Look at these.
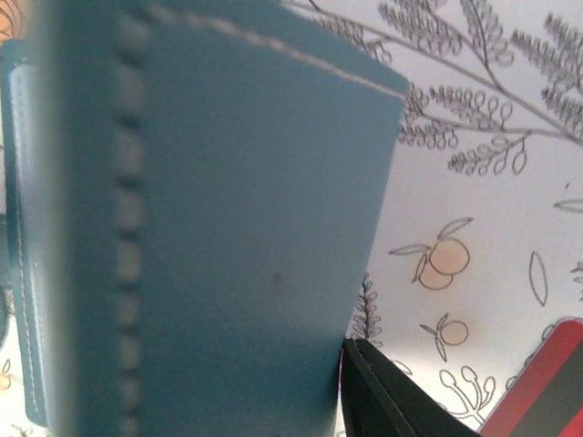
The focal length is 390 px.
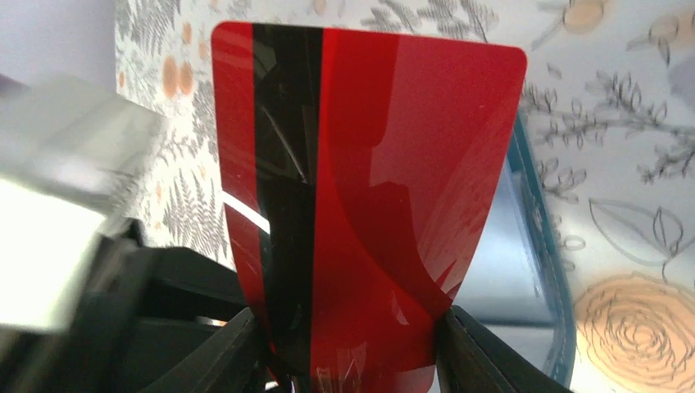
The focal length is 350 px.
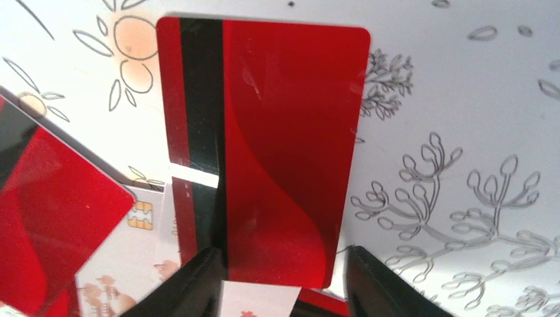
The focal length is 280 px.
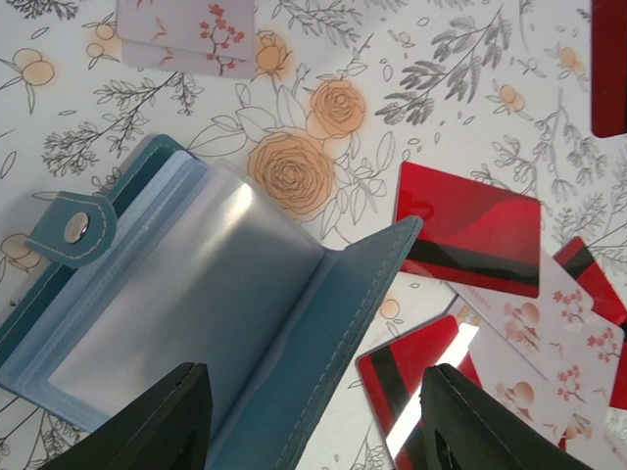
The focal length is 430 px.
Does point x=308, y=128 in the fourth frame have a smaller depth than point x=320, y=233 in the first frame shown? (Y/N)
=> N
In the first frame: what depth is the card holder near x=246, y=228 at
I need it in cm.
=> 6.1 cm
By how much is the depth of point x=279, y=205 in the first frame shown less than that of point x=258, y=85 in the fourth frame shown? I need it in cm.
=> 12.0 cm
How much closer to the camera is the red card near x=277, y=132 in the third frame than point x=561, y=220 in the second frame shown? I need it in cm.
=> 4.1 cm
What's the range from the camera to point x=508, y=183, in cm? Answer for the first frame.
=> 8.9 cm
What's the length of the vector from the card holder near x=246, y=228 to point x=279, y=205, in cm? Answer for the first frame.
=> 0.8 cm
